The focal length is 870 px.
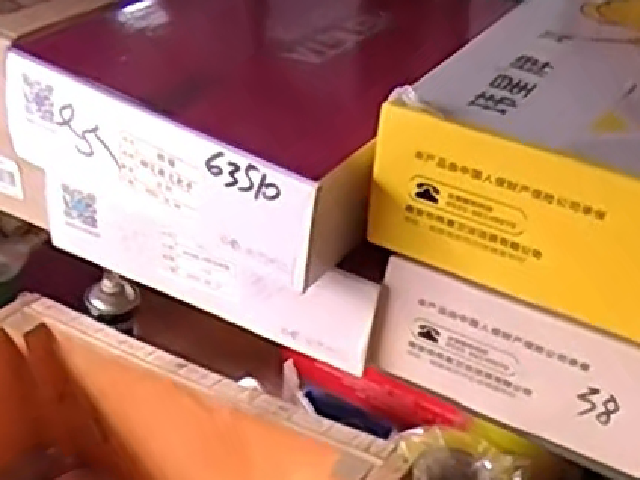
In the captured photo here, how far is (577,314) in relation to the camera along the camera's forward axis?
0.45 meters

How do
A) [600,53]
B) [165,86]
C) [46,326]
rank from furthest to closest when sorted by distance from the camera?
[165,86] > [46,326] > [600,53]

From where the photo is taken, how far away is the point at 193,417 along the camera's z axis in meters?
0.64

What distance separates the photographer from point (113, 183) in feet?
1.76

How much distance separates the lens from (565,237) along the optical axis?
42.6 centimetres

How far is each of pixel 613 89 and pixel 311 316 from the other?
220 millimetres

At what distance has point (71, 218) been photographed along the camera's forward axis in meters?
0.59

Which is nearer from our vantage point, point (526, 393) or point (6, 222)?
point (526, 393)

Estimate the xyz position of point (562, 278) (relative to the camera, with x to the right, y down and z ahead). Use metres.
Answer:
(0.125, 0.020, 0.440)

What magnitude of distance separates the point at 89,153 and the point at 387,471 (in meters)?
0.26

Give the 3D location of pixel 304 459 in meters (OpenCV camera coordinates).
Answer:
(-0.012, 0.161, 0.627)

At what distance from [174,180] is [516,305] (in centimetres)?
20.2

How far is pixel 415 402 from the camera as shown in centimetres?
114.3

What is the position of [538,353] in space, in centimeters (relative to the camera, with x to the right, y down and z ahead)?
(12.1, 6.3, 47.2)

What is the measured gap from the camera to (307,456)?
2.057ft

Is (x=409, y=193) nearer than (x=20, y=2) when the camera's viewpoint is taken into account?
Yes

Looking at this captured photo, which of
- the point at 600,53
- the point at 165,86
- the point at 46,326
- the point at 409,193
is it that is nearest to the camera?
the point at 409,193

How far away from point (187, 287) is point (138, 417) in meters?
0.15

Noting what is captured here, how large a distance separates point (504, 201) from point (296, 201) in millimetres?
106

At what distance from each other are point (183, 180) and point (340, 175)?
0.09 m

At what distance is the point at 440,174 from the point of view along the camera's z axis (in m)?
0.45

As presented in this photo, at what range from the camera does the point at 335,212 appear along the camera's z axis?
1.537 ft

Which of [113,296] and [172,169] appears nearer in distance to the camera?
[172,169]
